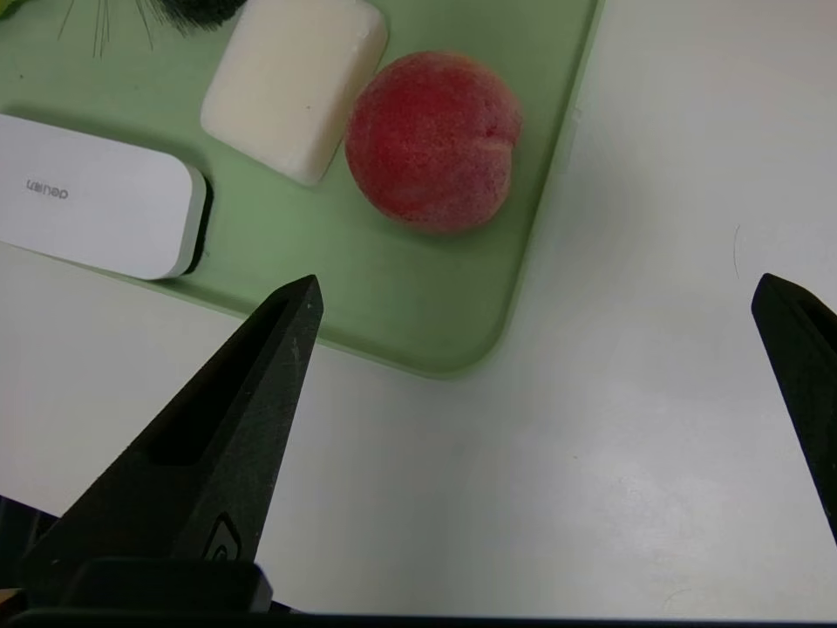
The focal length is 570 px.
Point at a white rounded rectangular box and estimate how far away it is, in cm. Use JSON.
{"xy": [88, 199], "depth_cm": 26.2}
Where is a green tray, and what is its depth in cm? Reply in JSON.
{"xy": [418, 289], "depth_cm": 27.4}
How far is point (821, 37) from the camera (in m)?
0.25
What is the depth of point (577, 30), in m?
0.26
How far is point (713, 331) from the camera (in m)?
0.26
